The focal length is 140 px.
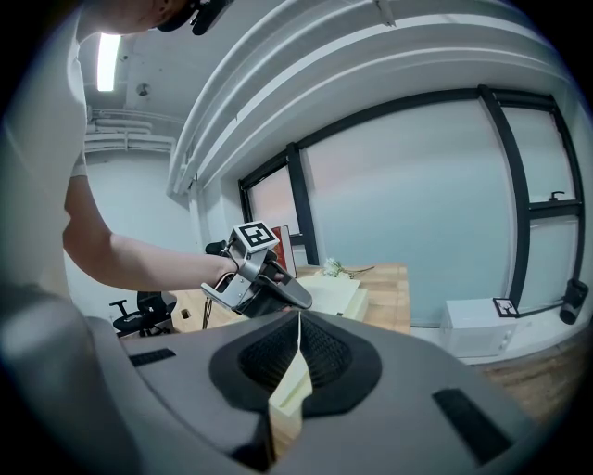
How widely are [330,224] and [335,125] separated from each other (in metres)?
0.83

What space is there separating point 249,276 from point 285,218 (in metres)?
1.28

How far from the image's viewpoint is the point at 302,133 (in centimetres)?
104.0

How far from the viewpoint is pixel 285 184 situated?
1371mm

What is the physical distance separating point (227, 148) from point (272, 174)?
0.59m

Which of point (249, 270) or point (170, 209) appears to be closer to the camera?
point (249, 270)

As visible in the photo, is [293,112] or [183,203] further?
[183,203]

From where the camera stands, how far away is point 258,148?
1.14 meters

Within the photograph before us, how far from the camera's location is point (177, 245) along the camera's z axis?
1.85m

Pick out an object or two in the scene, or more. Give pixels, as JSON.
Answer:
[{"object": "box", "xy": [340, 289]}]

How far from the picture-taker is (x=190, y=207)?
1.81 metres

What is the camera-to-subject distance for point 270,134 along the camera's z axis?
0.97 metres

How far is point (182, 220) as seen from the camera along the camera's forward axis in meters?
1.93

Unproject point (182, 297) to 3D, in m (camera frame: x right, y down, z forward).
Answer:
(-0.657, 0.326, 0.635)

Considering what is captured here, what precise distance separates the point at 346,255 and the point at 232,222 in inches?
54.20

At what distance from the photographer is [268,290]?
0.24 meters

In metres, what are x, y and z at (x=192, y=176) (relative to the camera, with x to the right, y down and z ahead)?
(-1.416, -0.848, 1.520)

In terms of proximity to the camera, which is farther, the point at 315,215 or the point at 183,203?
the point at 183,203
